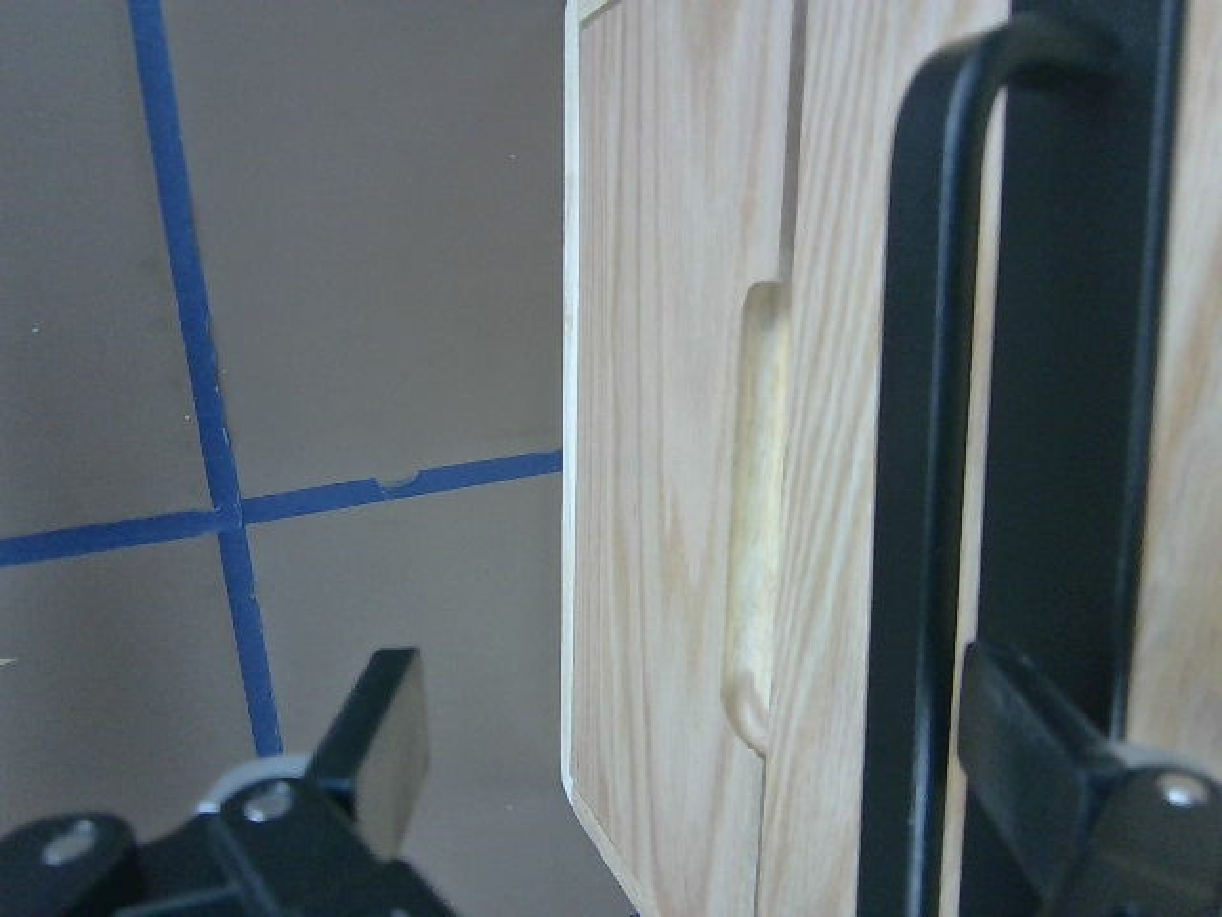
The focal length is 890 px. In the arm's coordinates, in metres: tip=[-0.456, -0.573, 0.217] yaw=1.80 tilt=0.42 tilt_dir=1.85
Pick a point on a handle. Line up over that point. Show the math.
Handle: pixel (1033, 48)
Where the gripper would land: (444, 462)
Offset right in the picture ≈ 0.039 m
Offset up in the picture ≈ 0.100 m
Picture right, in the arm's axes = (cos(yaw), sin(yaw)) = (cos(1.80), sin(1.80)) = (-0.227, 0.974)
Picture up, in the arm's axes = (-sin(yaw), cos(yaw)) = (-0.974, -0.227)
Move = offset right × picture right + offset up × picture up = 0.039 × (-0.227, 0.974) + 0.100 × (-0.974, -0.227) = (-0.106, 0.015) m
New position = tip + move = (-0.456, -0.573) + (-0.106, 0.015) = (-0.562, -0.558) m
Length of the move = √((-0.106)² + 0.015²) = 0.107 m
Lined up already (within 0.02 m)? 0.107 ≥ 0.02, so no
